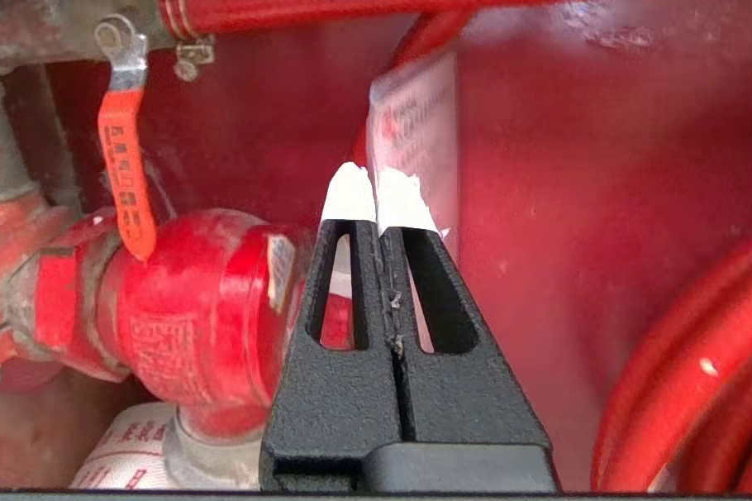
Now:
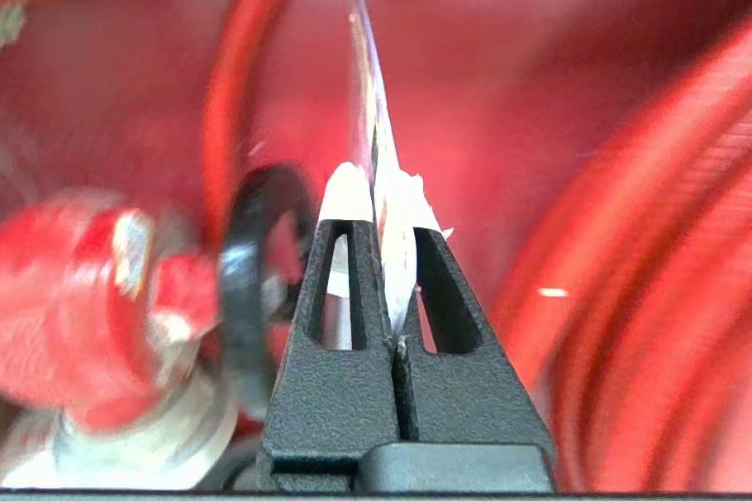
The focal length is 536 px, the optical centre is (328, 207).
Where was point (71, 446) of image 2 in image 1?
[183, 446]
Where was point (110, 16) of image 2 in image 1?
[275, 48]
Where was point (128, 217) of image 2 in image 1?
[278, 237]
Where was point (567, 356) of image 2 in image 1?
[718, 434]
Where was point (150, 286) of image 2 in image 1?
[290, 303]
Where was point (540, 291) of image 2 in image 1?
[695, 360]
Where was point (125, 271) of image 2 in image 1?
[273, 287]
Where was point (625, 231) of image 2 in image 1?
out of view
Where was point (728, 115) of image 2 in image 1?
out of view
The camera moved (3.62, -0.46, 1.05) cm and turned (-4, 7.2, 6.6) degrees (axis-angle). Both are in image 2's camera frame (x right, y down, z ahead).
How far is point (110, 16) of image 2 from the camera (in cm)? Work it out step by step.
In image 1: (275, 48)
Lens distortion: small
Corrected for the turn = (275, 48) rotated by (4, -7.2, -6.6) degrees = (183, 14)
Shift in x = 183 - 110 = 73 px
Pixels from centre = 183 - 328 = -145 px
Depth = (focal length * move right - pixels from centre * move ahead) / shift = (536 * 3.62 - (-145) * 1.05) / 73 = (1940.32 - (-152.25)) / 73 = 2092.57 / 73 = 28.7 cm
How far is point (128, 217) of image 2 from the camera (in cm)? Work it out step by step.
In image 1: (278, 237)
Lens distortion: small
Corrected for the turn = (278, 237) rotated by (4, -7.2, -6.6) degrees = (211, 209)
Shift in x = 211 - 128 = 83 px
Pixels from centre = 211 - 328 = -117 px
Depth = (focal length * move right - pixels from centre * move ahead) / shift = (536 * 3.62 - (-117) * 1.05) / 83 = (1940.32 - (-122.85)) / 83 = 2063.17 / 83 = 24.9 cm
